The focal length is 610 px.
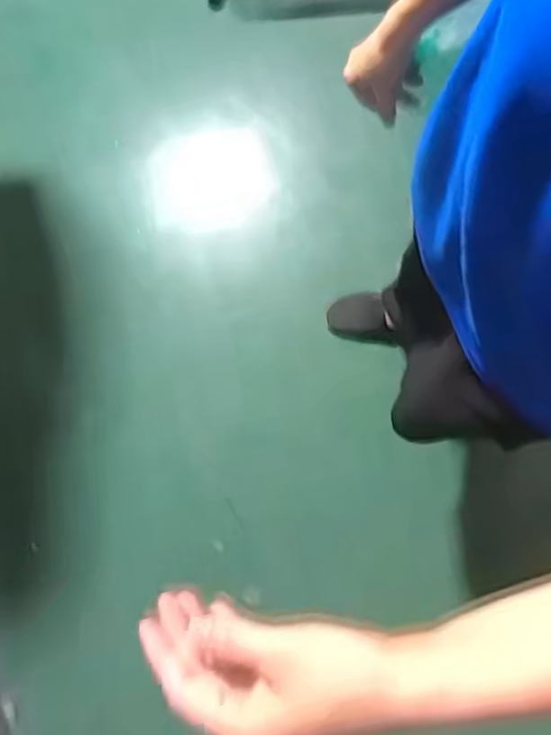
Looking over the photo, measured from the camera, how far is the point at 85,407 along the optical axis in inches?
54.27

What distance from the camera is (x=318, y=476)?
144.4 cm

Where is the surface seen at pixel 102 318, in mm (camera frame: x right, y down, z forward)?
(-392, -123, 1402)

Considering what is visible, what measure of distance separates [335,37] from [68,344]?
94.8 centimetres

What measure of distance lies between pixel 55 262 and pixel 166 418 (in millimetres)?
433

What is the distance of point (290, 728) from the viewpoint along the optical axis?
0.333m

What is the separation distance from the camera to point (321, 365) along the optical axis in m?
1.485

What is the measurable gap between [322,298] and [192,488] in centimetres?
51.0

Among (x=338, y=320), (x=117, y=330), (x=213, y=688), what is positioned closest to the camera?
(x=213, y=688)

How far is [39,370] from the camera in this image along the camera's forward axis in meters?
1.364

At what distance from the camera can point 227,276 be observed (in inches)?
56.91

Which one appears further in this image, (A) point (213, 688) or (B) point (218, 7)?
(B) point (218, 7)

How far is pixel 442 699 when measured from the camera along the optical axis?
0.324m

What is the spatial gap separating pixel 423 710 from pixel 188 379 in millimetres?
1155

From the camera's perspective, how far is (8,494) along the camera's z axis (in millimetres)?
1295

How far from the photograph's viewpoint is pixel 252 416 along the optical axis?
57.53 inches

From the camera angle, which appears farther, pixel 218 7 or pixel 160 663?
pixel 218 7

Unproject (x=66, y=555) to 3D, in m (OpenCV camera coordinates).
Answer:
(-0.397, 0.337, 1.287)

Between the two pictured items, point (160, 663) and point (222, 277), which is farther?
point (222, 277)

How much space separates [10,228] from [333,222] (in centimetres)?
74.1

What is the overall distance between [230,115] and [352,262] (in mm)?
465

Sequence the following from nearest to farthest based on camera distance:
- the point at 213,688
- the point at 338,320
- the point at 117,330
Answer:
the point at 213,688, the point at 338,320, the point at 117,330

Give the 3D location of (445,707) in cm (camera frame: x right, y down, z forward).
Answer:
(7.9, 15.0, 32.3)
